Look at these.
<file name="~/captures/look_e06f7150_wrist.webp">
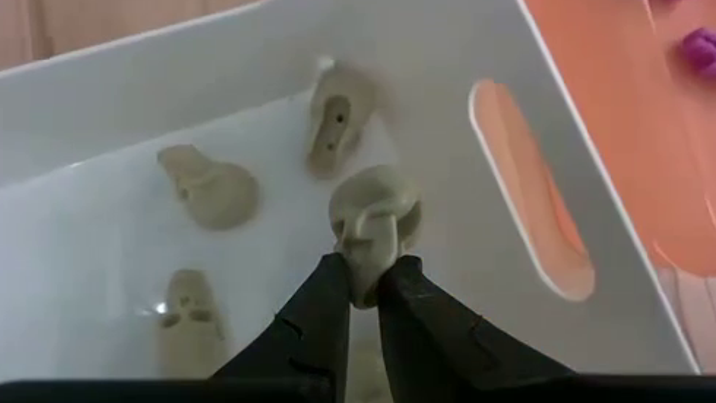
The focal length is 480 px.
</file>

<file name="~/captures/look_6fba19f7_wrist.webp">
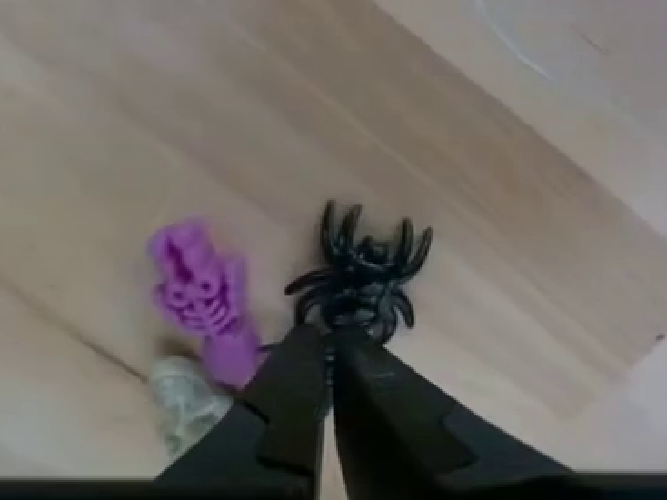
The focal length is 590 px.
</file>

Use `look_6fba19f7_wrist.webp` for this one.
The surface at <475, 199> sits 11.7 cm from the camera.
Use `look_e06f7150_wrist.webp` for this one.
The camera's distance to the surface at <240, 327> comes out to 14.9 cm.
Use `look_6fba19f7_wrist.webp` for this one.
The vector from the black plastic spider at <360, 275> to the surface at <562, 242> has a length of 4.0 cm.
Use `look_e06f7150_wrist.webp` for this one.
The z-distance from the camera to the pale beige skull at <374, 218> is 10.3 cm.
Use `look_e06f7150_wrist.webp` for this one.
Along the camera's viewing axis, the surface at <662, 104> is 20.7 cm out.
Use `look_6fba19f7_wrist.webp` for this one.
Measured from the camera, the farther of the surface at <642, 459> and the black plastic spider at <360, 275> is the surface at <642, 459>.
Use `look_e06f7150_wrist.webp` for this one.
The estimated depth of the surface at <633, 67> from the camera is 20.8 cm.
